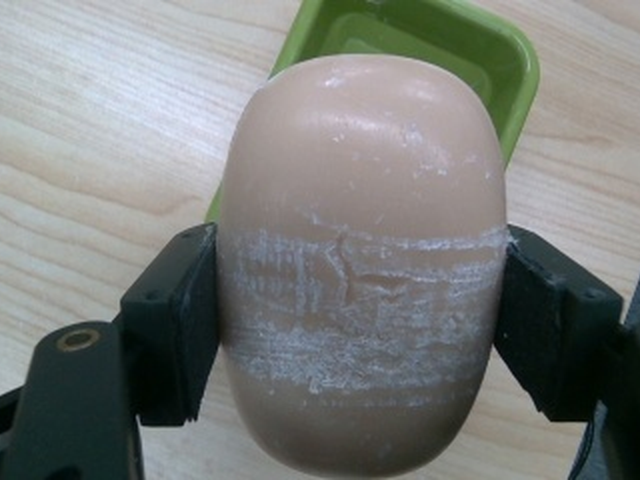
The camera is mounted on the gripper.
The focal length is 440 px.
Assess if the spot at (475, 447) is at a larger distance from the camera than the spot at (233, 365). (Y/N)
Y.
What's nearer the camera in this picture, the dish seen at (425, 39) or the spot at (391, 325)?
The spot at (391, 325).
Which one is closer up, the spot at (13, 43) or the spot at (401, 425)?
The spot at (401, 425).
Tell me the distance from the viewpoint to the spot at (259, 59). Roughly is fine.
7 inches.
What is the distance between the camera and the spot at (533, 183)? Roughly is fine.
8 inches.
